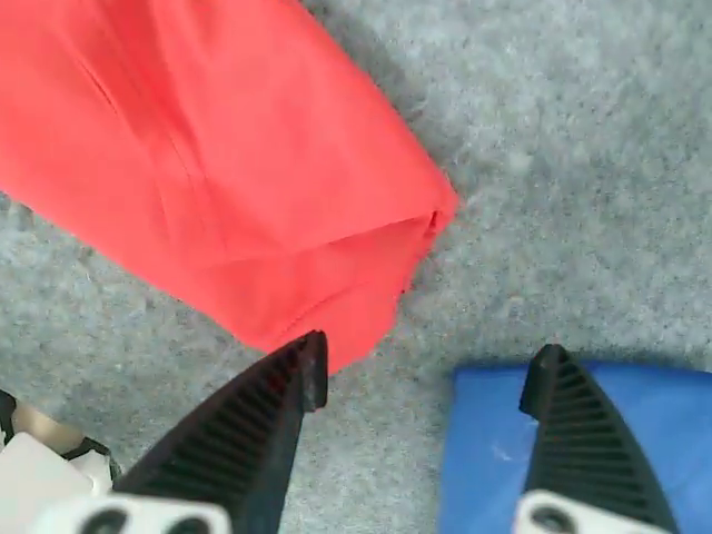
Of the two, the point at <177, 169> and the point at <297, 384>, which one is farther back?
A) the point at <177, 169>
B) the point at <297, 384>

A) the point at <177, 169>

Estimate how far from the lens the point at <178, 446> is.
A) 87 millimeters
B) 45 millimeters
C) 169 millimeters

A) 87 millimeters

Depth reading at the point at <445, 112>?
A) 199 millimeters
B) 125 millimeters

A) 199 millimeters

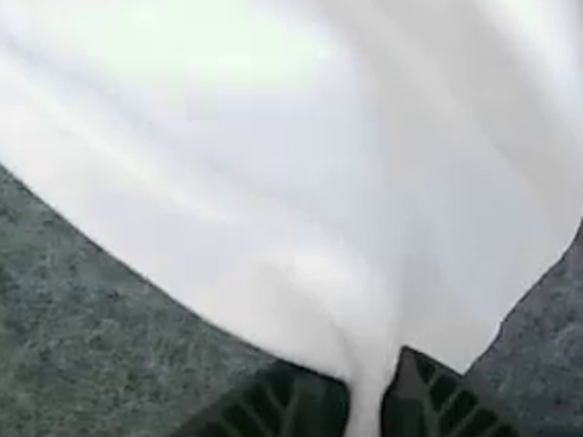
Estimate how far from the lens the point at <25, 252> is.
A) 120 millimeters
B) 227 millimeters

B) 227 millimeters

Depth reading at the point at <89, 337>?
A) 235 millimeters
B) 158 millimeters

A) 235 millimeters

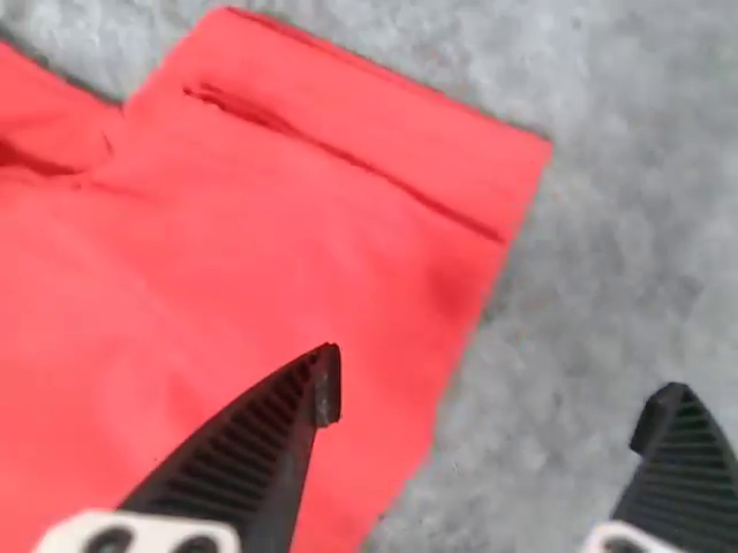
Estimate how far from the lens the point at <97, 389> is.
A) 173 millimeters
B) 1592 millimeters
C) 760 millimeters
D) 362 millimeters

A) 173 millimeters

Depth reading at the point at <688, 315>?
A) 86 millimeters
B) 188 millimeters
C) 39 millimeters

B) 188 millimeters

